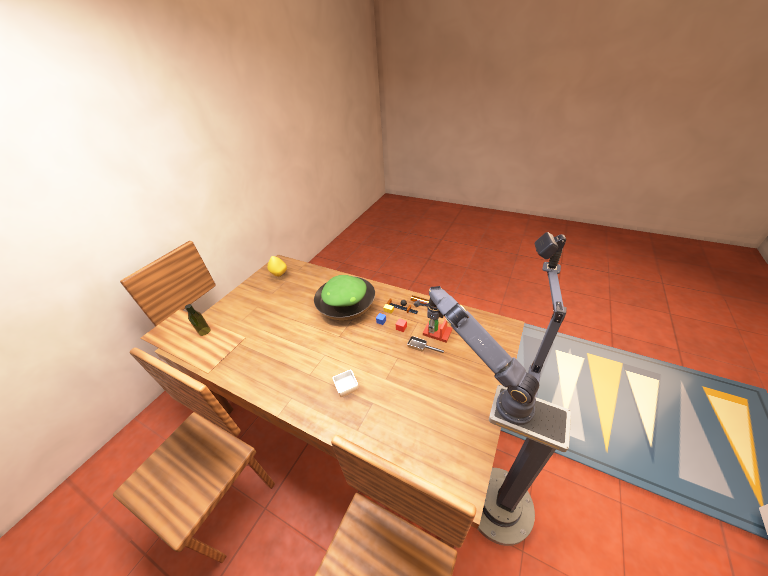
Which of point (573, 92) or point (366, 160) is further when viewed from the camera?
point (366, 160)

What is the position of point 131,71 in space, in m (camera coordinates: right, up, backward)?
(-1.453, 1.246, -1.790)

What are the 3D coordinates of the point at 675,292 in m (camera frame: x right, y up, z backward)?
(2.754, -0.043, -2.939)

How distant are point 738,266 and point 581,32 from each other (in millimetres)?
2817

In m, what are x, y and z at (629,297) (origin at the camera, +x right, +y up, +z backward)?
(2.310, -0.089, -2.927)

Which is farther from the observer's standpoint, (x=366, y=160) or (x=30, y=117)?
(x=366, y=160)

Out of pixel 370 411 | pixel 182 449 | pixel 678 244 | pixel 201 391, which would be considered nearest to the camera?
pixel 201 391

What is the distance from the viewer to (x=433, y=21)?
135.54 inches

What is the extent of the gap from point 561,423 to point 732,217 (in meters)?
3.974

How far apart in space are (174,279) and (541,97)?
3.964 m

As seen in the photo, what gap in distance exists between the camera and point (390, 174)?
482.7 cm

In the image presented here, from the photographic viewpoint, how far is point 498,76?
11.409ft

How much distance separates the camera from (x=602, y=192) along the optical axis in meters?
3.699

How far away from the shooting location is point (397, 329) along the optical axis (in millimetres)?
1782

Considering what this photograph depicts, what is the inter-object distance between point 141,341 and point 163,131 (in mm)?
1440

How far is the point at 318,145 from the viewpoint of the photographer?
11.008 feet

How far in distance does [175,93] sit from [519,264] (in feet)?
10.892

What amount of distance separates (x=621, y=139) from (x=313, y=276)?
11.713 ft

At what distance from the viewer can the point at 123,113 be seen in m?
1.805

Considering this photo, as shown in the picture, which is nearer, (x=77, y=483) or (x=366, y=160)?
(x=77, y=483)

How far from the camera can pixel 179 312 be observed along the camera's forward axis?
2013 millimetres

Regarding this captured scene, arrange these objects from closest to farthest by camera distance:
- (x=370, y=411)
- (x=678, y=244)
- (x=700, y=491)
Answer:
(x=370, y=411)
(x=700, y=491)
(x=678, y=244)

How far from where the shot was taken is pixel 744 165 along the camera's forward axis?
302.8cm
